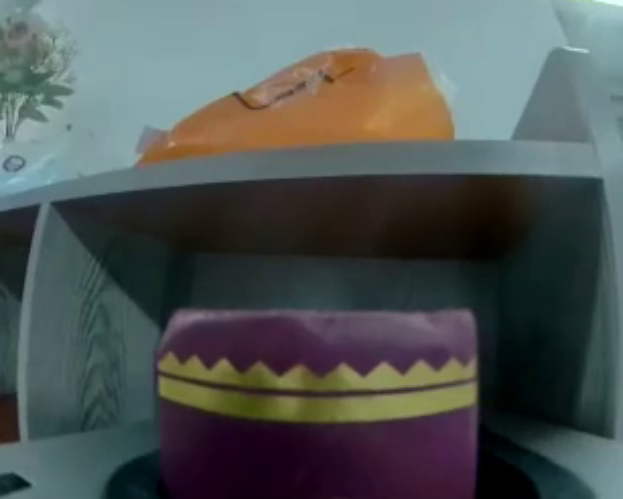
depth from camera for pixel (542, 78)
Use metres. Just the number.
0.096
By how much does the camera's distance to pixel (214, 124) exceed its distance to pixel (561, 128) in metres? Just the number.
0.058
Please determine how far apart pixel (72, 201) and pixel (565, 55) are. Use metres. Just the number.
0.230
In this picture, how far from the camera is pixel (569, 274) in metres? Just the number.
0.085
What's the camera depth reading for pixel (565, 55) in metres? Just the number.
0.076
Nearer to camera: pixel (597, 31), or pixel (72, 201)?
pixel (72, 201)
How much is the distance from pixel (214, 124) to pixel (597, 31) in metres? Just the number.
2.363
